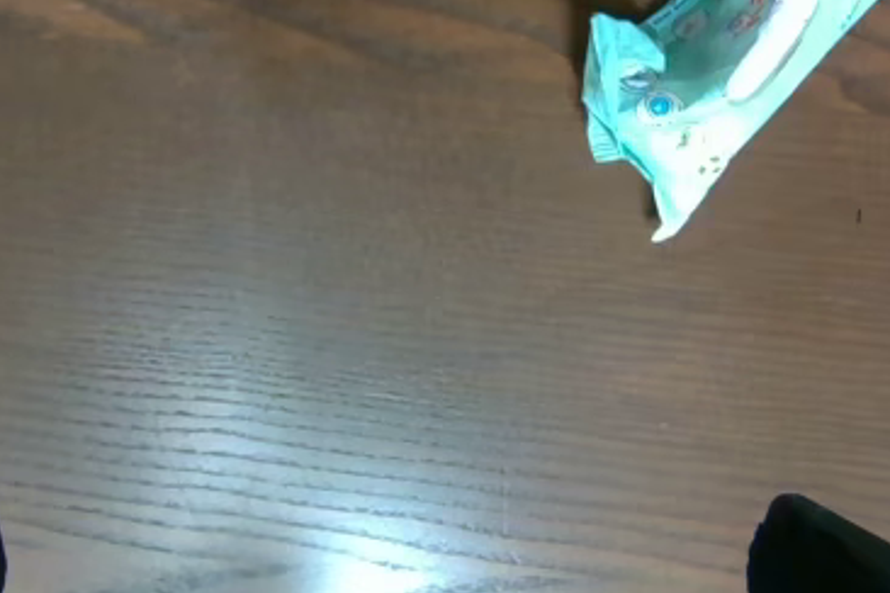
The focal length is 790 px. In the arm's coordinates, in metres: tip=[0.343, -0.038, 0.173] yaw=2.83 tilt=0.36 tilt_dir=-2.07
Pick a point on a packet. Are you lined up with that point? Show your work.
Packet: pixel (696, 74)
Going straight down, the gripper lands at: (332, 301)
Gap right in the image ~ 0.109 m
Gap up in the image ~ 0.076 m
Image right, in the arm's axes = (cos(yaw), sin(yaw)) = (cos(2.83), sin(2.83)) = (-0.952, 0.307)
Image up, in the arm's axes = (-sin(yaw), cos(yaw)) = (-0.307, -0.952)
Move = gap right * image right + gap up * image up = 0.109 * (-0.952, 0.307) + 0.076 * (-0.307, -0.952) = (-0.127, -0.039) m
New position = tip + move = (0.343, -0.038) + (-0.127, -0.039) = (0.216, -0.077) m
Distance to move = sqrt((-0.127)**2 + (-0.039)**2) = 0.133 m
Lined up (within 0.02 m)? 0.133 >= 0.02, so no
